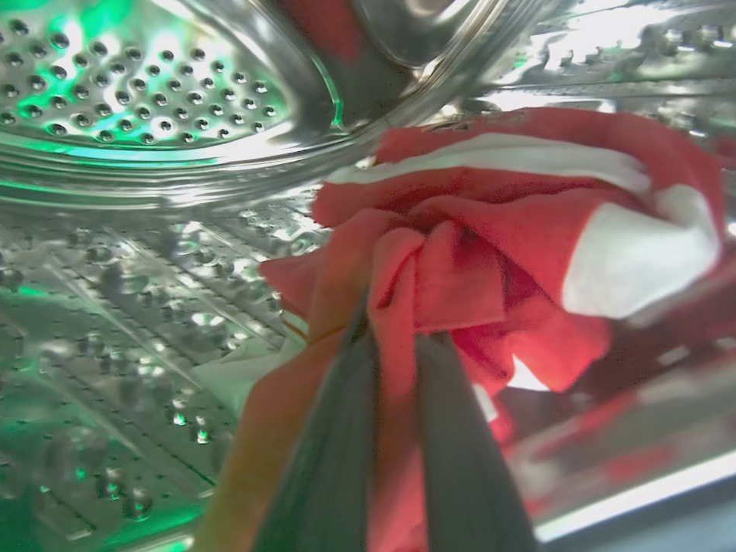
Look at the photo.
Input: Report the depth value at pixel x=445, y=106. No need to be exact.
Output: 33 centimeters
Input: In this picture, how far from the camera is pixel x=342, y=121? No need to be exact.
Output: 35 centimeters
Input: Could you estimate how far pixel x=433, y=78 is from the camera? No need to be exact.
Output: 34 centimeters
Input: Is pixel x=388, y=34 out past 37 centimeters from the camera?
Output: nope
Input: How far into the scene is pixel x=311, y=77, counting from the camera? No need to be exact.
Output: 31 centimeters
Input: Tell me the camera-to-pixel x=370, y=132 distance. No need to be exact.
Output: 35 centimeters
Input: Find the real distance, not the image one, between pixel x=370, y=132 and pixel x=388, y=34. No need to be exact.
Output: 8 centimeters
